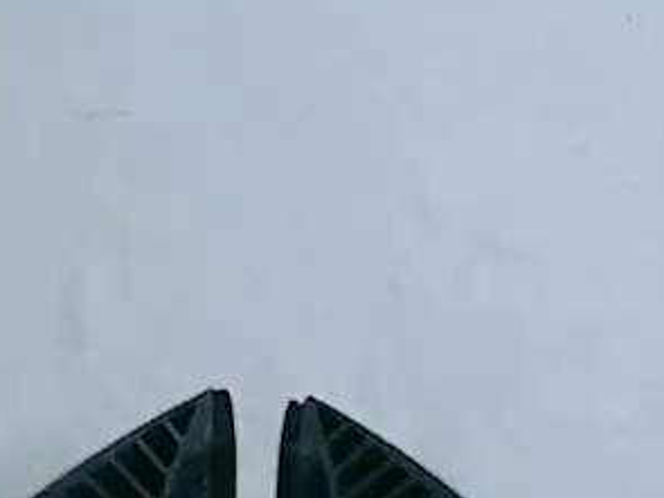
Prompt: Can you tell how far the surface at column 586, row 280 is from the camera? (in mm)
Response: 227 millimeters.

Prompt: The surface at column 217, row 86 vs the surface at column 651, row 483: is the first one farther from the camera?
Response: Yes.

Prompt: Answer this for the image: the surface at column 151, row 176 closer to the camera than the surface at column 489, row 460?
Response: No.

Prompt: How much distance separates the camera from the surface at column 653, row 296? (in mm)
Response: 224 millimeters.

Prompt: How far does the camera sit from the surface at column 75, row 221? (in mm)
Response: 245 millimeters.

